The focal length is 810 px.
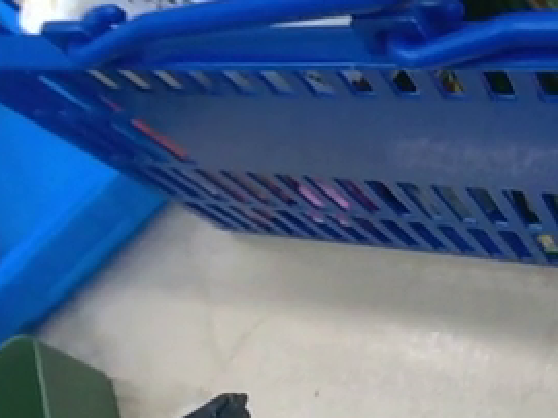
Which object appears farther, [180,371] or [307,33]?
[180,371]

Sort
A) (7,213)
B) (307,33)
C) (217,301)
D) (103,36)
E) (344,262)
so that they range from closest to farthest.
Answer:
(307,33), (103,36), (344,262), (217,301), (7,213)

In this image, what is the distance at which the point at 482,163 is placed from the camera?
28.8 centimetres

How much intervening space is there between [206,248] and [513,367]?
212 millimetres

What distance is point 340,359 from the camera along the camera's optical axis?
0.419 m

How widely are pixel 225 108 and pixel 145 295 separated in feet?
0.730

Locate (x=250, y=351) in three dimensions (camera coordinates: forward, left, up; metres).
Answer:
(0.452, 0.016, -0.078)

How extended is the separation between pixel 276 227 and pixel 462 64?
0.825ft

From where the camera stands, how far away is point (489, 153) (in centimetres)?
27.9

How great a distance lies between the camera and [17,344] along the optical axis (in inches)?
17.75

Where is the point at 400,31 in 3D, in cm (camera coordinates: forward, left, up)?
(21.0, -3.1, 4.5)

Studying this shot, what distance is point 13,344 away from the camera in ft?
1.478

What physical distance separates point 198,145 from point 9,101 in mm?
86

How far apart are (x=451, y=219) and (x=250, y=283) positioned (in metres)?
0.158

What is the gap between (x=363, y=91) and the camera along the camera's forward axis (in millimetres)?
268

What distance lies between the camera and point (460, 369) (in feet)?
1.246

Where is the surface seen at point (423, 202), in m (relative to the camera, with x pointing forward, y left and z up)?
(0.349, -0.062, 0.003)

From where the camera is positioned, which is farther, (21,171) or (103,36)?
(21,171)

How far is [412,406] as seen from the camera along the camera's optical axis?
0.383m

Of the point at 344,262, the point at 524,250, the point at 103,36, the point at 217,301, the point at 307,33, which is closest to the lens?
the point at 307,33

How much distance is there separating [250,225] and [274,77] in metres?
0.195

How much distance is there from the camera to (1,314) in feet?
1.674
